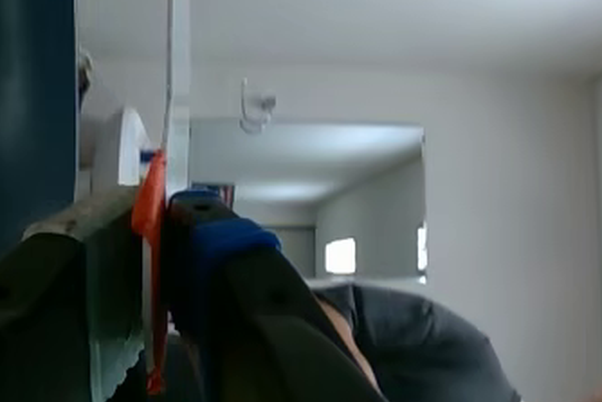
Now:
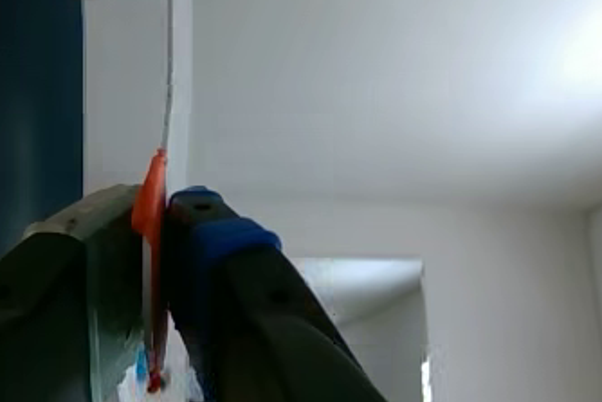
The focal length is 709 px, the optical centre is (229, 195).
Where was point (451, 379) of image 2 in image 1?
[447, 243]
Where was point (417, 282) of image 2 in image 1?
[418, 149]
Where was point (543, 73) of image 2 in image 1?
out of view
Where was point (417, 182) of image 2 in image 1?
[421, 47]
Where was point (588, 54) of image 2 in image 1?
out of view
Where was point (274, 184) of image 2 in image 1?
[275, 49]
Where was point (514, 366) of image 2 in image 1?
[509, 232]
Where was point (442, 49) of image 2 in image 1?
out of view
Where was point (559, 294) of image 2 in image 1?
[559, 161]
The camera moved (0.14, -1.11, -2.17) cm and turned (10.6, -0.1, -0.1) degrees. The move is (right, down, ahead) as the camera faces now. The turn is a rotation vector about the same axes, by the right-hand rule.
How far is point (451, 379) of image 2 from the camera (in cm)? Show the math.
In image 1: (447, 243)
Lens distortion: small
With the camera's turn undone = (447, 243) rotated by (-10.6, 0.1, 0.1) degrees = (455, 378)
Shift in x = 455 - 451 = 4 px, too small to triangulate
Estimated depth: about 248.0 cm
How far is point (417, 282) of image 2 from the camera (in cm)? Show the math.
In image 1: (418, 149)
Lens distortion: small
With the camera's turn undone = (418, 149) rotated by (-10.6, 0.1, 0.1) degrees = (420, 281)
Shift in x = 420 - 417 = 3 px, too small to triangulate
Estimated depth: about 258.1 cm
